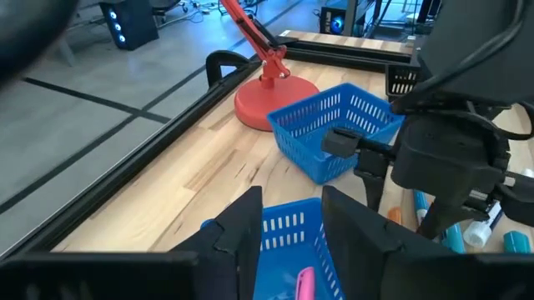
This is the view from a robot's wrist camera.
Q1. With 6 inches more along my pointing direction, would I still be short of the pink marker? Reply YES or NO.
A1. NO.

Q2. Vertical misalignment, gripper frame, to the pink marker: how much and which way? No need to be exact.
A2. 5 inches down.

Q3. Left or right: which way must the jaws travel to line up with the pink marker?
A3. Right.

